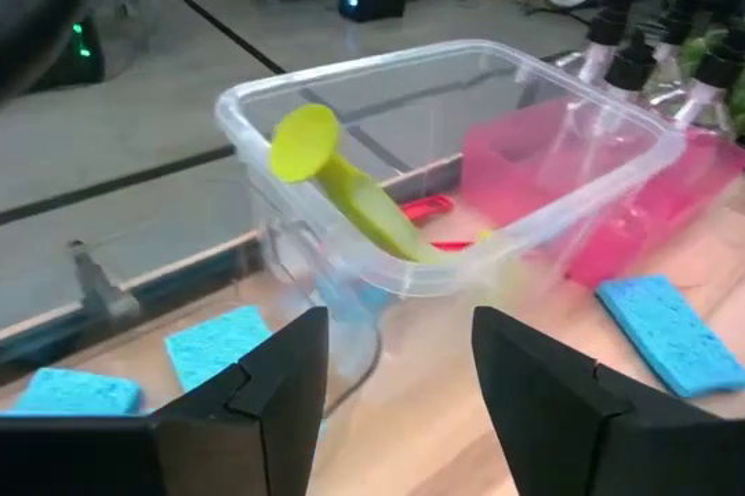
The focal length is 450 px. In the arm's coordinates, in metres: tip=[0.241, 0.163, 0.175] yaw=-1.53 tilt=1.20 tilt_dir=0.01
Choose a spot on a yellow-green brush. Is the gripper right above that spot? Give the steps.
Yellow-green brush: pixel (359, 193)
Where the gripper would land: below the image
Offset right in the image ≈ -0.011 m
Offset up in the image ≈ 0.080 m
Image right, in the arm's axes = (cos(yaw), sin(yaw)) = (cos(-1.53), sin(-1.53)) = (0.041, -0.999)
Image up, in the arm's axes = (-sin(yaw), cos(yaw)) = (0.999, 0.041)
Move = offset right * image right + offset up * image up = -0.011 * (0.041, -0.999) + 0.080 * (0.999, 0.041) = (0.079, 0.014) m
Goal = tip + move = (0.241, 0.163) + (0.079, 0.014) = (0.320, 0.177) m
Length of the move = sqrt(0.079^2 + 0.014^2) = 0.080 m
Lined up (within 0.02 m)? 0.080 >= 0.02, so no
